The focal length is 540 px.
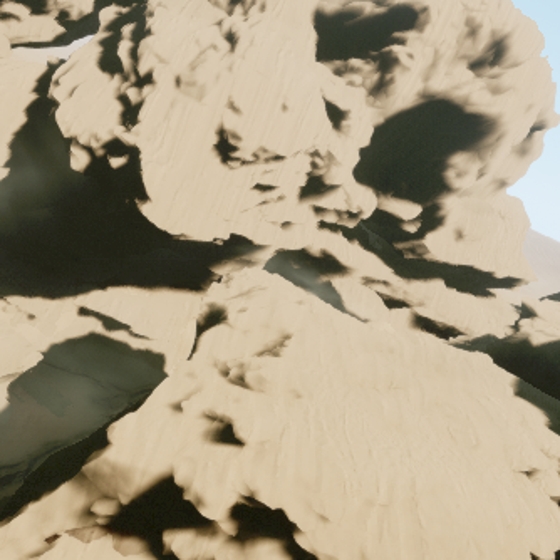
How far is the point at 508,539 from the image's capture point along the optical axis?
1017 inches

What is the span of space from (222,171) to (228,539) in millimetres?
43659

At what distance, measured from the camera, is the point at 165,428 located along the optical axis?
28.5m

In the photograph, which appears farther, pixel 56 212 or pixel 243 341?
pixel 56 212

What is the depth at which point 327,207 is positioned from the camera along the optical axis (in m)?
77.2

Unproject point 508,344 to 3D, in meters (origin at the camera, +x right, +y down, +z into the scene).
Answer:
(21.60, 6.24, 49.55)

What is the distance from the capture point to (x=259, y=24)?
6242 cm

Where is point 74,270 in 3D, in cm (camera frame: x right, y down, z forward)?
(-2292, -72, 6122)

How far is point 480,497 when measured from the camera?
86.1 ft

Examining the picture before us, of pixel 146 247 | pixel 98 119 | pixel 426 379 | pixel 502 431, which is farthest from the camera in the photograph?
pixel 146 247

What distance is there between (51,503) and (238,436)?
10179 mm

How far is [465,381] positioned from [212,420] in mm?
18184

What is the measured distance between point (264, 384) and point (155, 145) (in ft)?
104

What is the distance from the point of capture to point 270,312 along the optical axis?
38.7m

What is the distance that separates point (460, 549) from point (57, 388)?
1678 inches

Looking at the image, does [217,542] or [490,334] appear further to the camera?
[490,334]

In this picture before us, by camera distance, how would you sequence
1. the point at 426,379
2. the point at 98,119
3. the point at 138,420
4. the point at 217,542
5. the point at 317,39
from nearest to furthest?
the point at 217,542
the point at 138,420
the point at 426,379
the point at 98,119
the point at 317,39

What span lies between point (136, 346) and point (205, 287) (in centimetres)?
1448

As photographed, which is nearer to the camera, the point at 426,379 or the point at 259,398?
the point at 259,398

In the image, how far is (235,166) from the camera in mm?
61246

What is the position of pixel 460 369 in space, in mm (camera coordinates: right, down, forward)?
(12844, 6493, 37317)

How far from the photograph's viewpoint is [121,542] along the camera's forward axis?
82.9ft

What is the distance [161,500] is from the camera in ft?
84.7
